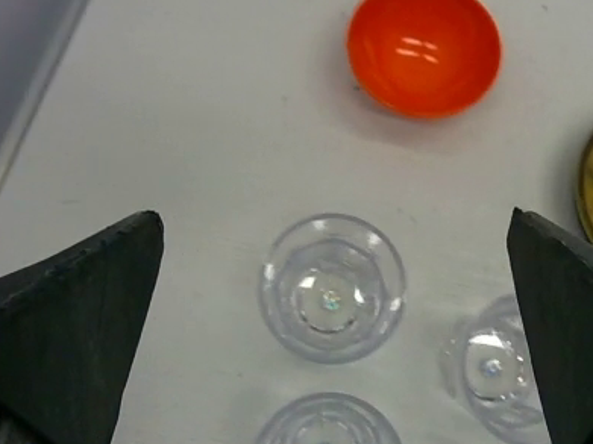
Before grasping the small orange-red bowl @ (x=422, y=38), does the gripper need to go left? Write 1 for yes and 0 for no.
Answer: 0
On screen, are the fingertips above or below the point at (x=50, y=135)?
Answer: In the photo, the fingertips are below the point at (x=50, y=135).
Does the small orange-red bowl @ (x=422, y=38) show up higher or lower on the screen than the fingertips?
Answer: The small orange-red bowl @ (x=422, y=38) is higher in the photo.
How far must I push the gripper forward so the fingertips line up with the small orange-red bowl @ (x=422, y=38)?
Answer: Something like 287mm.
